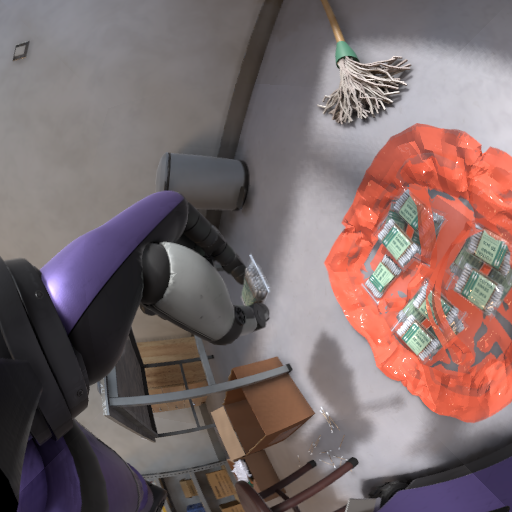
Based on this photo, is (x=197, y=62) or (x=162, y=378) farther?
(x=162, y=378)

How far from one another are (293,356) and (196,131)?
103.4 centimetres

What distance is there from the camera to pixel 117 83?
1.942 ft

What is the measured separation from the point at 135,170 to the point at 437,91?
3.744 ft

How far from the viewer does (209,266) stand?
146 millimetres

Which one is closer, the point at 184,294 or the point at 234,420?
the point at 184,294

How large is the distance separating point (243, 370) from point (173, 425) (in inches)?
85.54

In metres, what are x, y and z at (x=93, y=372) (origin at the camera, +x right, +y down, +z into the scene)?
(-0.077, 0.055, 0.073)

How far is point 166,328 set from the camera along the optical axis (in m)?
1.732

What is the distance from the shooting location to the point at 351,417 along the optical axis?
1.385 feet

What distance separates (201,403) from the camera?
214.6 centimetres

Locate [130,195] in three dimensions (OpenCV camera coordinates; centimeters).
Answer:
(-63.8, -30.8, 95.7)

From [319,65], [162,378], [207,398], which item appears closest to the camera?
[319,65]

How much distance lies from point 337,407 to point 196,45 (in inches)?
56.13

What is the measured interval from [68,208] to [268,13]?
4.569 feet

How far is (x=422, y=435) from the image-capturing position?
242 mm

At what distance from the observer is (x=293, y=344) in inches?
25.97

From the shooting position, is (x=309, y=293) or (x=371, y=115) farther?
(x=309, y=293)

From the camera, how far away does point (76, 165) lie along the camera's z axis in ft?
2.388

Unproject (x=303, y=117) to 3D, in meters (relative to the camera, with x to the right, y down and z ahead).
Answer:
(0.144, -0.421, 0.562)

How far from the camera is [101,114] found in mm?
648

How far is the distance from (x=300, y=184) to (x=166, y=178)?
494 mm

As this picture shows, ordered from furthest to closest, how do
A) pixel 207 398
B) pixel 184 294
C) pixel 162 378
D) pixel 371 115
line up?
pixel 207 398
pixel 162 378
pixel 371 115
pixel 184 294
